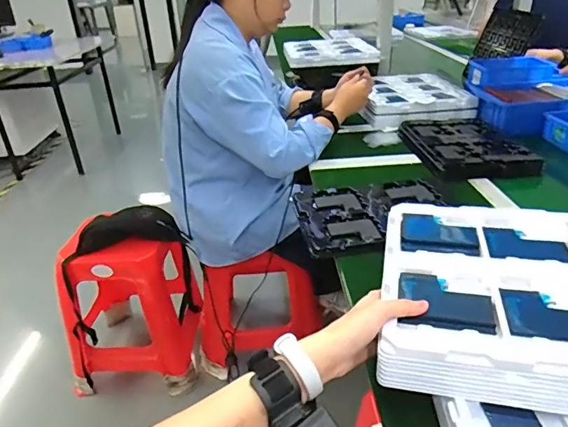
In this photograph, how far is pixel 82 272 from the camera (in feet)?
4.07

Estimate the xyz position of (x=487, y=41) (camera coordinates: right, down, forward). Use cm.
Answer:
(75.1, -63.3, 166.9)

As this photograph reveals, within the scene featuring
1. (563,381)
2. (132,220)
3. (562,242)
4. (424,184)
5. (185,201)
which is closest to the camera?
(563,381)

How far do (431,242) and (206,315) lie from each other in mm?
975

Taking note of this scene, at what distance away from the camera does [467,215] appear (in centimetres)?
61.8

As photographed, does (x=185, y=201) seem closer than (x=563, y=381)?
No

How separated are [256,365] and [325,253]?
1.078ft

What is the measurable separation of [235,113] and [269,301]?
0.93m

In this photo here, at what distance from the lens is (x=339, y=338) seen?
0.42 meters

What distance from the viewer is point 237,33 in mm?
1106

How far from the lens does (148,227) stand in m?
1.32

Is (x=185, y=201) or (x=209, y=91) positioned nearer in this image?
(x=209, y=91)

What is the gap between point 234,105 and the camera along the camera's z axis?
100.8 cm

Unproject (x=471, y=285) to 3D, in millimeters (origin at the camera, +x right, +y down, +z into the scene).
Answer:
(204, 78, 491)

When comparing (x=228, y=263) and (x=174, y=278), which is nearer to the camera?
(x=228, y=263)

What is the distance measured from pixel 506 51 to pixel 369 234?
4.010 ft

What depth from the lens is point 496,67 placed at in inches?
53.90

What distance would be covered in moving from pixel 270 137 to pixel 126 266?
0.56 meters

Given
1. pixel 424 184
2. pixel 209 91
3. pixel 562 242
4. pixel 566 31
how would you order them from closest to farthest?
pixel 562 242
pixel 424 184
pixel 209 91
pixel 566 31

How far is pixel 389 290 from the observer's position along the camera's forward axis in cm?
49.3

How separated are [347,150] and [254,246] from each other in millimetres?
352

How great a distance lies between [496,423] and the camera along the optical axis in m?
0.41

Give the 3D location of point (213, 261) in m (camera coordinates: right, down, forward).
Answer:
(-0.194, 0.132, 1.249)
